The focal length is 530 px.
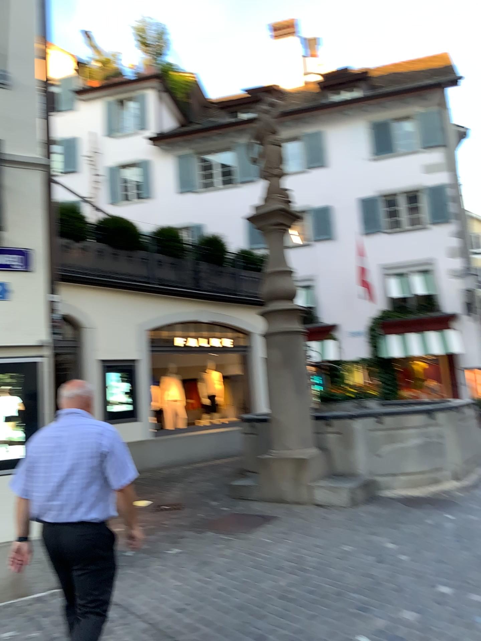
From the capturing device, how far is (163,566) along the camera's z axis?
444 cm

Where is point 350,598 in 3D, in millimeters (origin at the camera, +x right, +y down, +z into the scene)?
(768, 1966, 3668)

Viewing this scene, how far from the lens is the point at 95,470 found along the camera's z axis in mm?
2779

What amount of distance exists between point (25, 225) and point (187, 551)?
323 centimetres

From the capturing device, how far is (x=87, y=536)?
106 inches

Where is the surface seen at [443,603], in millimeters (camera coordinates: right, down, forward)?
(1357, 1928, 3535)

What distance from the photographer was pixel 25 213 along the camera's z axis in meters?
4.72

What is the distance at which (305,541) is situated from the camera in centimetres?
480

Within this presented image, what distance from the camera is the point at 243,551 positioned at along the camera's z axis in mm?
4633

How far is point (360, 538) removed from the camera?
4.77m

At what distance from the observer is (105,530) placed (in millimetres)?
2793

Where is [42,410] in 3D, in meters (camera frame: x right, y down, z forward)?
(-1.74, 0.86, 4.69)

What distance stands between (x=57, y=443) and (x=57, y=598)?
2.01m

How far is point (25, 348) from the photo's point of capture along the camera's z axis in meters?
4.56
